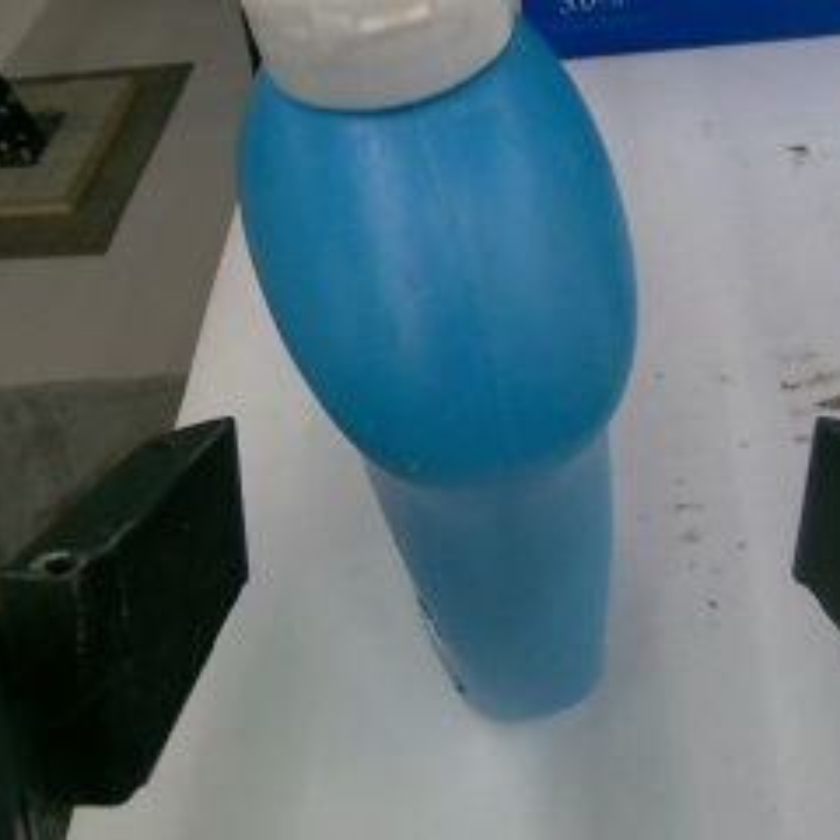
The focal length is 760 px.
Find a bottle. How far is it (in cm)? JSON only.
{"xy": [435, 236], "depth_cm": 8.8}
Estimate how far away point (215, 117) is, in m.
1.532
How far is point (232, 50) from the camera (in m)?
1.674
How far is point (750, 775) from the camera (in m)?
0.198
